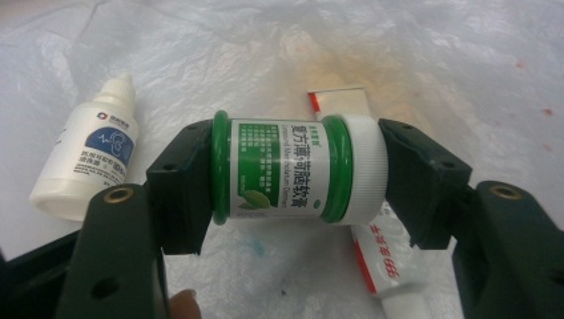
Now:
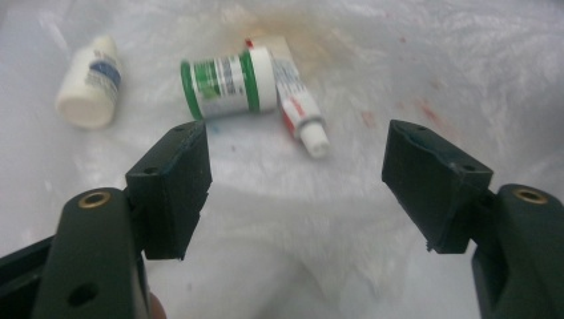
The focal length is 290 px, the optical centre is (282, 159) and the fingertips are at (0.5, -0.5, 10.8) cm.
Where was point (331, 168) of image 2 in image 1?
out of view
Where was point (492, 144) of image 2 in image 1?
out of view
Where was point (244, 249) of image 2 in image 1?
out of view
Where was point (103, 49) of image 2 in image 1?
[112, 106]
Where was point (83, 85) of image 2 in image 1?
[71, 177]
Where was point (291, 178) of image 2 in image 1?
out of view
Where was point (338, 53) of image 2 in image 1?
[446, 128]
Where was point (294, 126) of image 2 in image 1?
[376, 290]
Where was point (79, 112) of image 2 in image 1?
[65, 209]
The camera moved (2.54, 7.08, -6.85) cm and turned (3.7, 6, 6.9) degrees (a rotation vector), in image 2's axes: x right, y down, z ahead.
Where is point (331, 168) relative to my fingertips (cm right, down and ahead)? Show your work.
Same point in image 1: out of view, so can't triangulate
Depth ≈ 17.8 cm
Right of the camera = (x − centre x) × depth ÷ focal length = (331 − 282) × 17.8 ÷ 290 = 3.0 cm
Down from the camera = (y − centre y) × depth ÷ focal length = (168 − 159) × 17.8 ÷ 290 = 0.6 cm
Offset = (right, down, depth) − fingertips = (3.0, 0.6, 17.8) − (0.5, -0.5, 10.8) = (2.5, 1.1, 7.0) cm
Between the fingers? no
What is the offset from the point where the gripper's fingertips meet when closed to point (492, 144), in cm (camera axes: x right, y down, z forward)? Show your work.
Same point in image 1: out of view, so can't triangulate
Depth ≈ 18.8 cm
Right of the camera ≈ 13.8 cm
Down from the camera ≈ -1.0 cm
Offset = (right, down, depth) − fingertips = (13.8, -1.0, 18.8) − (0.5, -0.5, 10.8) = (13.3, -0.5, 8.0) cm
Between the fingers? no
